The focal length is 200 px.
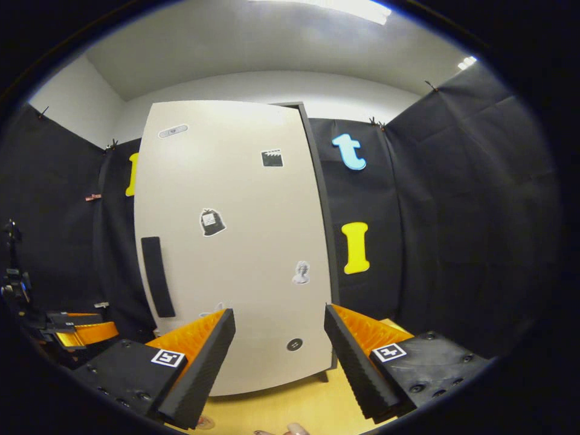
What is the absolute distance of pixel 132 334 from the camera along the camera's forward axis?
1.980 ft

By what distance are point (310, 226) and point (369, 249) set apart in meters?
0.743

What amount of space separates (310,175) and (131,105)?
6.564 ft

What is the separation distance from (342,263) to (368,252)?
16.7 centimetres

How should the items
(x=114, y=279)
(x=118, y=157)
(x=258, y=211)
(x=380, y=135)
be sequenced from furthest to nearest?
(x=380, y=135) > (x=118, y=157) > (x=114, y=279) > (x=258, y=211)

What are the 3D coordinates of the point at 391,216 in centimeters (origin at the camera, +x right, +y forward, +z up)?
(59.6, 102.8, 0.9)

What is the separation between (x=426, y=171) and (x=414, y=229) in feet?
1.229

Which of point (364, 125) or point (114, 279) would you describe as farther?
point (364, 125)

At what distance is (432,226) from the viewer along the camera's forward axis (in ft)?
2.708

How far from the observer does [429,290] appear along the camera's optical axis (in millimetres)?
799

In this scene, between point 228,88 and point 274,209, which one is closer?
point 274,209

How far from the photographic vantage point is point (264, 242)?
1.154 ft

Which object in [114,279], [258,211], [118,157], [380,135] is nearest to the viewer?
[258,211]

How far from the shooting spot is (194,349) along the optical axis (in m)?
0.075

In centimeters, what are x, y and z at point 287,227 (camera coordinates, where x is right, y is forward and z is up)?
(-0.5, 37.0, -2.2)

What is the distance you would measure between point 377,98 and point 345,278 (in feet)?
5.108

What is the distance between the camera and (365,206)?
1014 millimetres

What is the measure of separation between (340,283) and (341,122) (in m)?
1.079

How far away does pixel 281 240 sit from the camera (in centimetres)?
36.2

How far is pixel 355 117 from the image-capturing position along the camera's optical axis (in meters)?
1.119

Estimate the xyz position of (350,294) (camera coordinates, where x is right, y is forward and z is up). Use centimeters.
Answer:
(33.6, 94.5, -47.1)

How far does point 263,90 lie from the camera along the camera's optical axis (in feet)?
3.656

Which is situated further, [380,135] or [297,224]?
[380,135]
